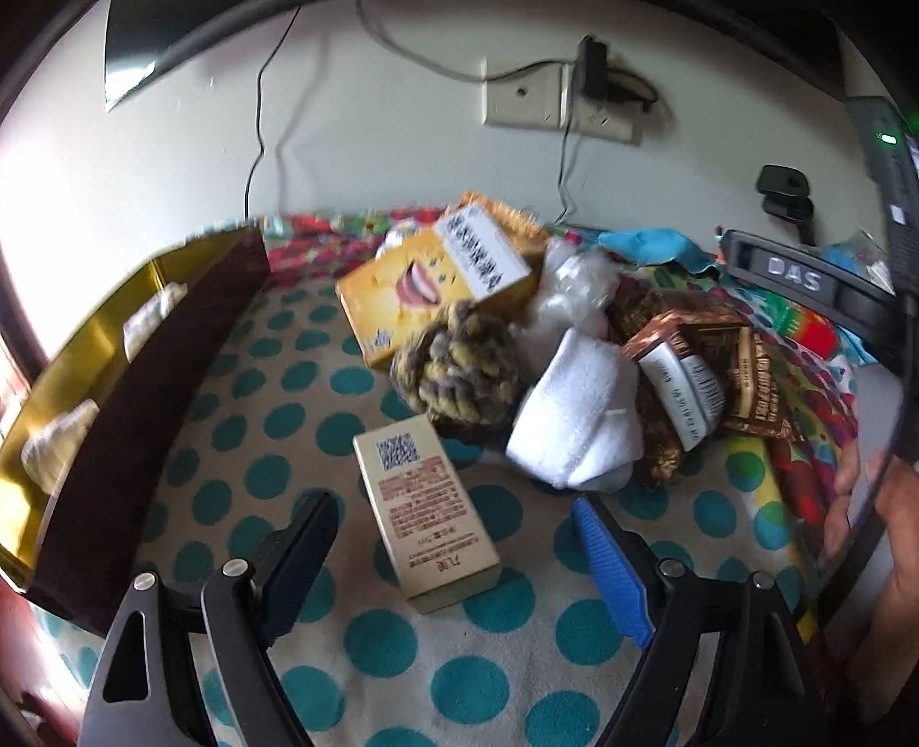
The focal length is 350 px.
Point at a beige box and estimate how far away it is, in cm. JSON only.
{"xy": [421, 511], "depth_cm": 10.6}
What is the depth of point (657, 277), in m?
0.268
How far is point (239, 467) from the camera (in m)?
0.149
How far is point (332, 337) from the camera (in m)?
0.219
